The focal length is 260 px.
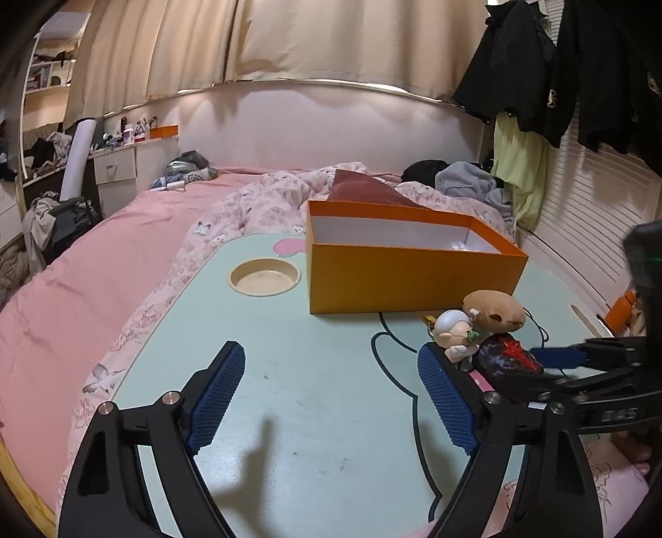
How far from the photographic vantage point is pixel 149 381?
0.451ft

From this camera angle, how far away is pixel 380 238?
0.323 meters

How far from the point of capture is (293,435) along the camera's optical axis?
12.5 centimetres

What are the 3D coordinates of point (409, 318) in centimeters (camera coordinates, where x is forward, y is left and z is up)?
(22.6, -7.4, -3.8)

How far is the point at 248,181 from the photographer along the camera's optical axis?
1222 mm

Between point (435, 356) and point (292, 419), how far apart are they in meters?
0.095

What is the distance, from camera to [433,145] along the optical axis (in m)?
1.225

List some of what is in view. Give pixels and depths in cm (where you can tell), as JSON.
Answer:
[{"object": "mint table", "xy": [298, 397], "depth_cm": 14.9}, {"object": "pink bed", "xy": [104, 257]}]

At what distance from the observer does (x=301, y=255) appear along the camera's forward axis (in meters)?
0.314

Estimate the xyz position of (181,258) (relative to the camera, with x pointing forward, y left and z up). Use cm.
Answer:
(53.9, 35.5, 4.6)

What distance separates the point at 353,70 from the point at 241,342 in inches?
54.17

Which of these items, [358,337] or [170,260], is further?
[170,260]

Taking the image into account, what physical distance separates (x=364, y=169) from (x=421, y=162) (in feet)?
1.157

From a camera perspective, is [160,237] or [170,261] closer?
[170,261]

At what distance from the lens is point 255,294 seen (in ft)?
0.782

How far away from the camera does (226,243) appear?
13.19 inches

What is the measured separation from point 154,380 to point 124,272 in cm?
52.9

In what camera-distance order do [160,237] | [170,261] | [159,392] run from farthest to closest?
[160,237] > [170,261] > [159,392]
